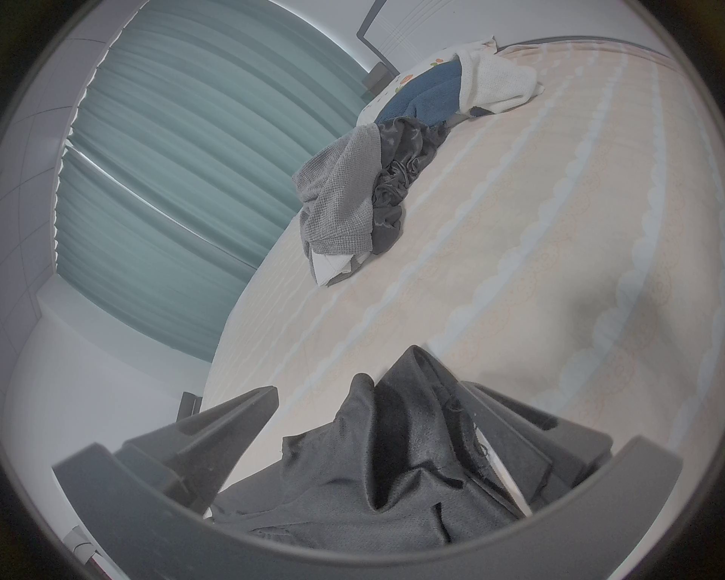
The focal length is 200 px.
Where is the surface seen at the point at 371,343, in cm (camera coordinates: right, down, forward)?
(0.9, 5.0, 18.1)

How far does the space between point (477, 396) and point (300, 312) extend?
0.305 metres

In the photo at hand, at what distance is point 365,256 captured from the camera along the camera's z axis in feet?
0.819

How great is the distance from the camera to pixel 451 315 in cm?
13.6

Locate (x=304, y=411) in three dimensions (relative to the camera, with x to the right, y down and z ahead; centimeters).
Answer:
(-6.7, 14.1, 20.1)

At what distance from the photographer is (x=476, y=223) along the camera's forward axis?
154 mm

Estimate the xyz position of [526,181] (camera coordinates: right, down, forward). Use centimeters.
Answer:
(14.8, -9.7, 12.9)

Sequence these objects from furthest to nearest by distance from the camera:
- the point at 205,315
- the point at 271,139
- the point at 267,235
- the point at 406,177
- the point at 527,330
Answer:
the point at 205,315, the point at 267,235, the point at 271,139, the point at 406,177, the point at 527,330

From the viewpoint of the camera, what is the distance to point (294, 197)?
132.5 centimetres

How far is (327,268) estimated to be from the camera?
260mm

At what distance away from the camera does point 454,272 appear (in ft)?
0.495

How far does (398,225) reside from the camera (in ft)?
0.764

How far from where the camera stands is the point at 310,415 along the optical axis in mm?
190

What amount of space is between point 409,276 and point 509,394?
12.9cm

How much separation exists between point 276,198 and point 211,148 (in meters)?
0.610

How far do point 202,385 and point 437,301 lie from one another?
9.271 ft

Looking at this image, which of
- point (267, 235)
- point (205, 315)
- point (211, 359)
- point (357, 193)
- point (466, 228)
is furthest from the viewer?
point (211, 359)

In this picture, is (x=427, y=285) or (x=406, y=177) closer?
(x=427, y=285)

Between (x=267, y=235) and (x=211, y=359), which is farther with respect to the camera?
(x=211, y=359)

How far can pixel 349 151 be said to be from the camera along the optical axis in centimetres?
21.7

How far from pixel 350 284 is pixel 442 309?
5.47 inches

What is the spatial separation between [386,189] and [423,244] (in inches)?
4.31

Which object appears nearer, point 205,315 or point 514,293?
point 514,293
